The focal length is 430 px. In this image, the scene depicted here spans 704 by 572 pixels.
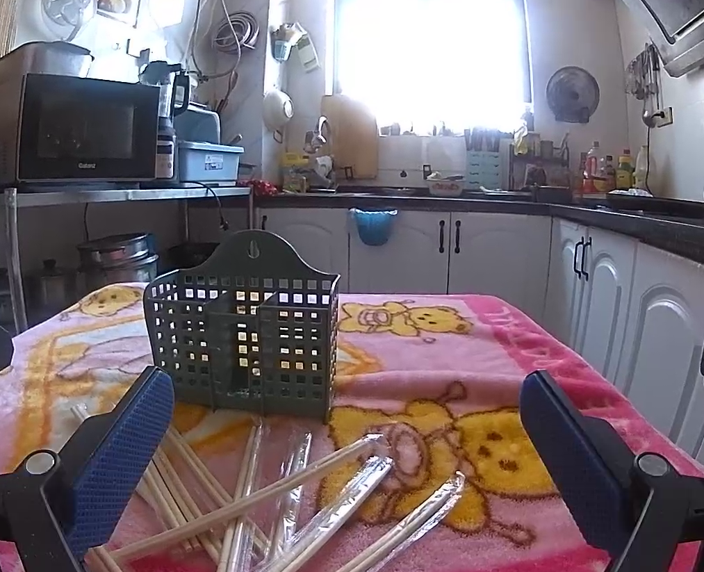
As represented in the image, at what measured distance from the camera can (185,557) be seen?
198 mm

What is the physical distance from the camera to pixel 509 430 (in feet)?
1.13

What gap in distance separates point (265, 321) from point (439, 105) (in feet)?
6.97

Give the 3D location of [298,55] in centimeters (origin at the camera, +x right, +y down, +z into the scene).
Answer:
(-30.0, -128.5, 213.5)

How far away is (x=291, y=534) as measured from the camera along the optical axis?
0.22 m

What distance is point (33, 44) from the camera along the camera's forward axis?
0.68 m

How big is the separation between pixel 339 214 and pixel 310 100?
0.89 m

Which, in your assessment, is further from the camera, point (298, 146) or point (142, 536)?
point (298, 146)

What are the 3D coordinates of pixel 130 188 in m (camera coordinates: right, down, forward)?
(-0.627, -0.266, 1.068)

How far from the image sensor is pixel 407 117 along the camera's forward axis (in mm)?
2194

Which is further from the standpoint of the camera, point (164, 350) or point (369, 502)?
point (164, 350)

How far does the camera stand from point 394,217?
1.63 m

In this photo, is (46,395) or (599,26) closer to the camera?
(46,395)

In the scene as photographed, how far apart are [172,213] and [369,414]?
1703 millimetres

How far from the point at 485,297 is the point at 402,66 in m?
1.85

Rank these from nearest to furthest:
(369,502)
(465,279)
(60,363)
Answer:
(369,502)
(60,363)
(465,279)

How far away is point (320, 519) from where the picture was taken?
0.768 ft

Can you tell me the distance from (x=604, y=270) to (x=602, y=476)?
3.504 ft

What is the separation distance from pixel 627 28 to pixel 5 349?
2552 mm

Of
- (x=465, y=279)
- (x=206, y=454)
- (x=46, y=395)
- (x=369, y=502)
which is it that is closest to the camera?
(x=369, y=502)

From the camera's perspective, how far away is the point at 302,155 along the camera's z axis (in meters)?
2.20

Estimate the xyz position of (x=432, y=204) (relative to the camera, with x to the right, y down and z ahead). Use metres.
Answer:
(0.316, -0.315, 1.629)

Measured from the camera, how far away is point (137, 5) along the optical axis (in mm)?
1324
